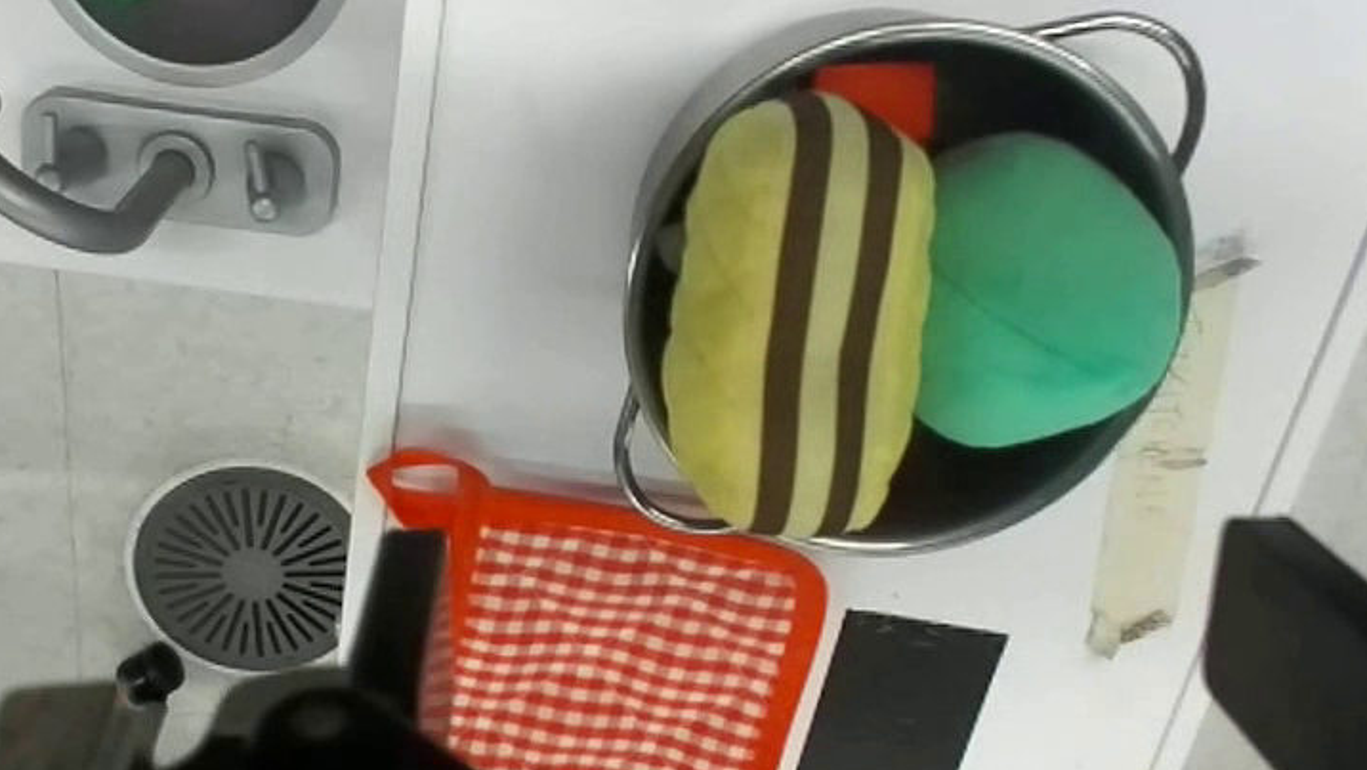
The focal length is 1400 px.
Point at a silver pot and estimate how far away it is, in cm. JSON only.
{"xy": [1022, 86], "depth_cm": 29.7}
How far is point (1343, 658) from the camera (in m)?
0.134
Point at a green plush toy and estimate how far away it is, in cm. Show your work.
Location: (1056, 262)
Opposite edges: (1044, 437), (1067, 145)
Span in the image = sqrt((1067 - 1044)^2 + (437 - 145)^2) = 293 px
True span ≈ 6.2 cm
Depth = focal length * true span / span in the image = 1400 * 6.2 / 293 = 29.6 cm
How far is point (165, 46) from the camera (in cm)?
70.0
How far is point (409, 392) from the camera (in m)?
0.364
